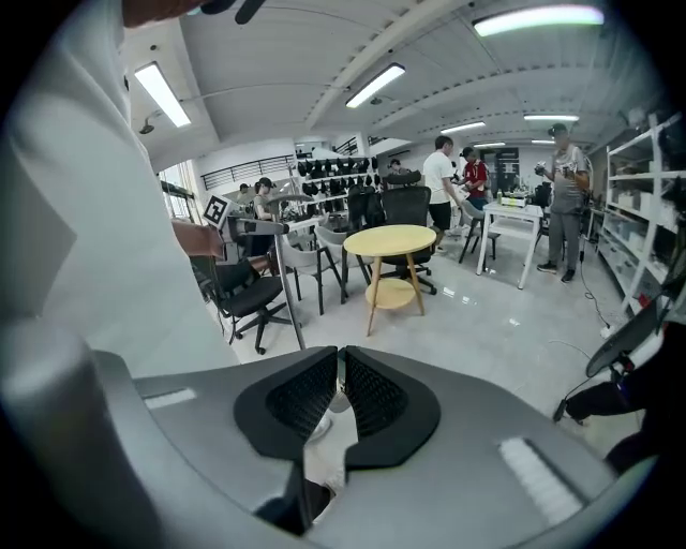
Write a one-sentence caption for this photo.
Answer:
A fisheye view past a gripper's dark jaws shows several people at work in a bright room with tables, chairs and shelves.
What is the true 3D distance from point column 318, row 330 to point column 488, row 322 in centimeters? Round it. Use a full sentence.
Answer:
Measured point to point, point column 318, row 330 and point column 488, row 322 are 140 cm apart.
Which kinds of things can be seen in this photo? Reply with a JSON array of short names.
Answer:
["gripper", "people", "tables", "chairs", "shelves", "ceiling lights", "black and white square marker", "cables"]
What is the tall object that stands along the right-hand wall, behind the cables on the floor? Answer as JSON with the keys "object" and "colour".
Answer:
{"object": "shelving unit", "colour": "white"}
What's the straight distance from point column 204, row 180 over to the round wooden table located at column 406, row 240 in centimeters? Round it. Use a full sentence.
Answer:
The actual distance between point column 204, row 180 and the round wooden table located at column 406, row 240 is close to 942 cm.
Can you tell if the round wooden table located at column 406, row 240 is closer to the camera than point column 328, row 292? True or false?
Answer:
True
